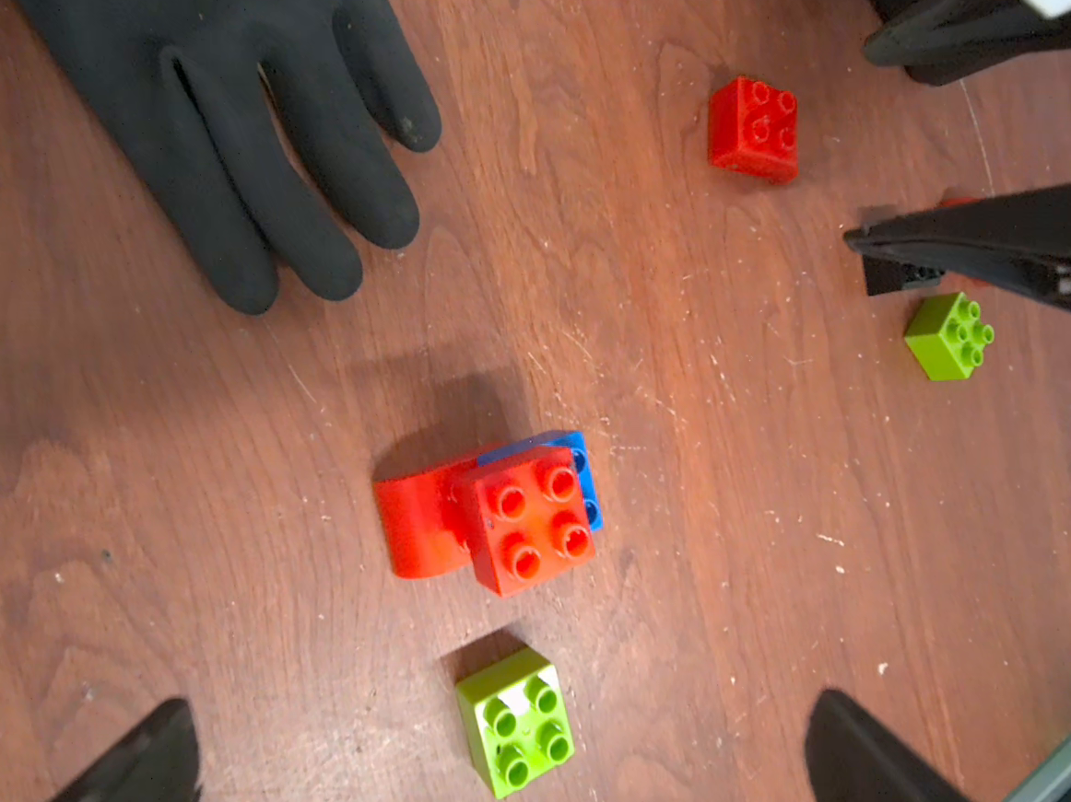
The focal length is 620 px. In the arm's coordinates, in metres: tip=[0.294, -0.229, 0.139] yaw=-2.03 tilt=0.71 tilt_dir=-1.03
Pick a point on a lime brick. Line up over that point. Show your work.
Lime brick: pixel (514, 722)
Spot straight below the gripper: (351, 557)
Gap right in the picture ≈ 0.051 m
Gap up in the picture ≈ -0.051 m
Picture right, in the arm's axes = (cos(yaw), sin(yaw)) = (cos(-2.03), sin(-2.03)) = (-0.443, -0.896)
Picture up, in the arm's axes = (-sin(yaw), cos(yaw)) = (0.896, -0.443)
Move = gap right * picture right + gap up * picture up = 0.051 * (-0.443, -0.896) + (-0.051) * (0.896, -0.443) = (-0.068, -0.023) m
New position = tip + move = (0.294, -0.229) + (-0.068, -0.023) = (0.226, -0.252) m
Distance to move = sqrt((-0.068)^2 + (-0.023)^2) = 0.072 m
Lined up to begin with (within 0.02 m)? 0.072 >= 0.02, so no
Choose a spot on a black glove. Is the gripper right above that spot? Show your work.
Black glove: pixel (118, 13)
Spot straight below the gripper: (351, 557)
Gap right in the picture ≈ -0.074 m
Gap up in the picture ≈ 0.149 m
Picture right, in the arm's axes = (cos(yaw), sin(yaw)) = (cos(-2.03), sin(-2.03)) = (-0.443, -0.896)
Picture up, in the arm's axes = (-sin(yaw), cos(yaw)) = (0.896, -0.443)
Move = gap right * picture right + gap up * picture up = -0.074 * (-0.443, -0.896) + 0.149 * (0.896, -0.443) = (0.166, 0.000) m
New position = tip + move = (0.294, -0.229) + (0.166, 0.000) = (0.460, -0.229) m
Distance to move = sqrt(0.166^2 + 0.000^2) = 0.166 m
Lined up (within 0.02 m)? 0.166 >= 0.02, so no
